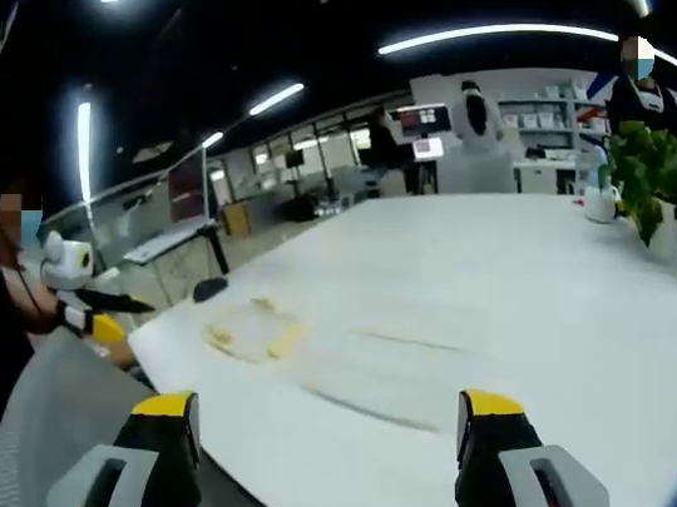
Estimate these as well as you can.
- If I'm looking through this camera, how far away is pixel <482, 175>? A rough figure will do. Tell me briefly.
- Roughly 2.2 m.
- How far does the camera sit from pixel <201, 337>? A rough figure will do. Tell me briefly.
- 0.4 m from the camera.
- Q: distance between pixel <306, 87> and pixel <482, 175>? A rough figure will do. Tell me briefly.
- About 4.0 m.
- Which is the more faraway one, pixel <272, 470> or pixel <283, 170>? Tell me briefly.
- Pixel <283, 170> is the farther one.
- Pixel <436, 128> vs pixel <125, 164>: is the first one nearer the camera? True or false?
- true
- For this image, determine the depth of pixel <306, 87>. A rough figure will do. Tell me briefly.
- Looks like 4.6 m.
